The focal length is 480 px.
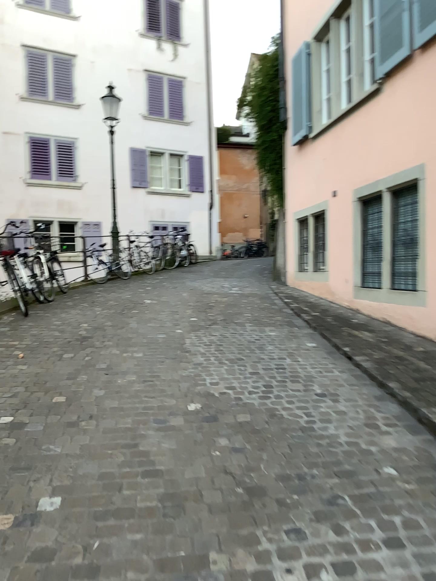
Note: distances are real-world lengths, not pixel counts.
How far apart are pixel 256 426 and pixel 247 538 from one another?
99 centimetres

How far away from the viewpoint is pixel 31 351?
4281 millimetres

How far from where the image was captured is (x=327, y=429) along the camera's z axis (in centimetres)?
285

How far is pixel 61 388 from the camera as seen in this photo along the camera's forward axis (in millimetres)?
3420

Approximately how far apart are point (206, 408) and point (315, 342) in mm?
1955

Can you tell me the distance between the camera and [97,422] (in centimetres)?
288

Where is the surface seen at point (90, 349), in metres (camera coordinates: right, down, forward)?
(-1.14, 0.59, 4.35)

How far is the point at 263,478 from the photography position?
2.31 m

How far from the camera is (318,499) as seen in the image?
2152 mm

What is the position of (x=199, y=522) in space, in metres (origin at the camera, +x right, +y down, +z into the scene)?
(-0.07, 0.98, 1.99)

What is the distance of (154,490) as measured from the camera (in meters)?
2.20

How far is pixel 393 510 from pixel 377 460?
43 cm

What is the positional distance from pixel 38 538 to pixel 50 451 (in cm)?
70

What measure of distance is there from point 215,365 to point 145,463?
5.33 feet

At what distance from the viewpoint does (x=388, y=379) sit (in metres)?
3.58

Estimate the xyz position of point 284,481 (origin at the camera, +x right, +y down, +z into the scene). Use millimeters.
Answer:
(317, 936, 2297)

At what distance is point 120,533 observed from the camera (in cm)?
191
